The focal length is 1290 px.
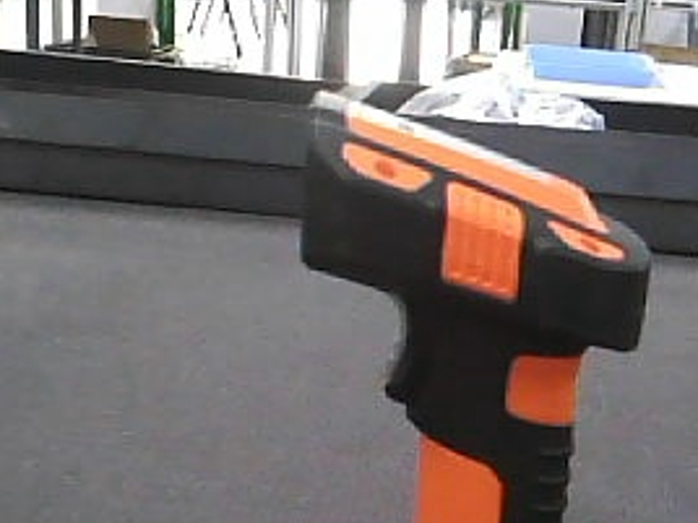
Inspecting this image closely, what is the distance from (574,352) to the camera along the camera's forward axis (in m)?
0.345

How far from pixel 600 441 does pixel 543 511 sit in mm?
246

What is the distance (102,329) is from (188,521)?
0.234 meters

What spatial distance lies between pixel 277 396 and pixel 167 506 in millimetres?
127

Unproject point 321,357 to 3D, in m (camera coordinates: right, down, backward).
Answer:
(-0.015, 0.053, -0.693)

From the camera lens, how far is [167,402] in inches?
24.60

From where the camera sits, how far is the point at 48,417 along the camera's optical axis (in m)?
0.601

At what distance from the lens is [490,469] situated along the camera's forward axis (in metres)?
0.359

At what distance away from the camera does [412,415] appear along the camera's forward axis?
0.361 meters

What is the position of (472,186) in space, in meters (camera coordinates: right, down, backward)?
(0.032, -0.019, -0.329)

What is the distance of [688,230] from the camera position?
0.944m

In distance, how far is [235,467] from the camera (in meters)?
0.558

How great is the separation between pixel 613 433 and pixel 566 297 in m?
0.303

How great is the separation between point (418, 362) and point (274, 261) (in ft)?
1.700

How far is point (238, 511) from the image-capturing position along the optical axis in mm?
518

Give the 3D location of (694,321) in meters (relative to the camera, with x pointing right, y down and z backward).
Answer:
(0.213, 0.037, -0.784)

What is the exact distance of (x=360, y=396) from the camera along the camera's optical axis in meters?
0.642

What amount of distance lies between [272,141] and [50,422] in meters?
0.429
